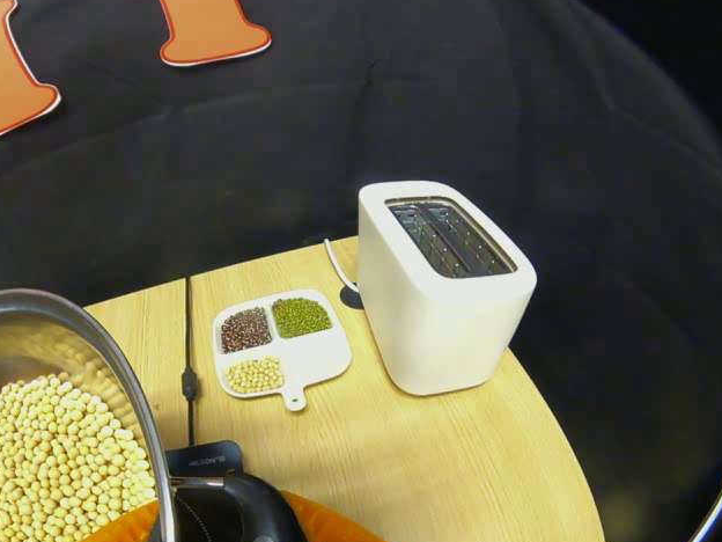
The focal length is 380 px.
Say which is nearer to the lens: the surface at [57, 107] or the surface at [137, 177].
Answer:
surface at [57, 107]
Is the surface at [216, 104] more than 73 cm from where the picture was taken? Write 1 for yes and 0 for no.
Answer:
0
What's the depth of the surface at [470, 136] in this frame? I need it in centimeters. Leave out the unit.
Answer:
63.4
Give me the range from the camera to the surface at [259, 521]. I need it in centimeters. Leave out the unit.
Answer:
8.5
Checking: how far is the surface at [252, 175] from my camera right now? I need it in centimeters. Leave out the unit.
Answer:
55.8
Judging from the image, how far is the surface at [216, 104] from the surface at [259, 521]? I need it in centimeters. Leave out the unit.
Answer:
54.5
